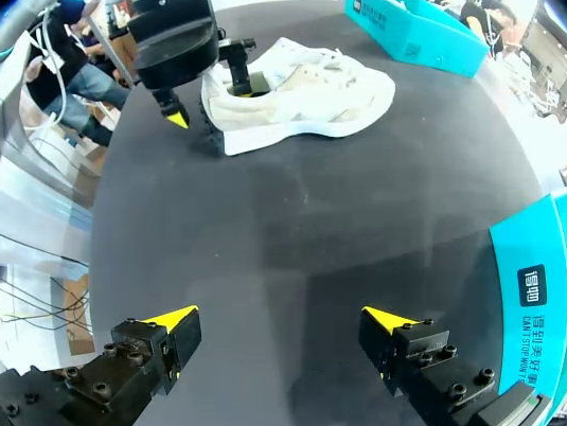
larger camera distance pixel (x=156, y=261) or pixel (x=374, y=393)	pixel (x=156, y=261)
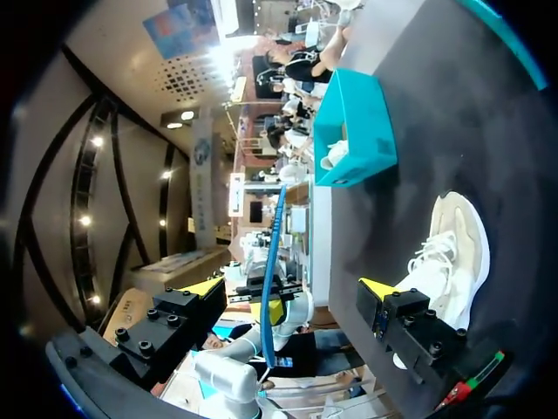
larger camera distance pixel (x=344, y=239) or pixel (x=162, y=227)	pixel (x=162, y=227)
